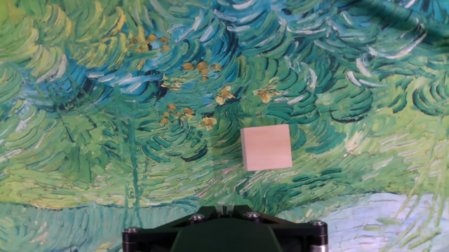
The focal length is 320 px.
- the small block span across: 0.065 metres.
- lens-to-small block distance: 0.423 metres.
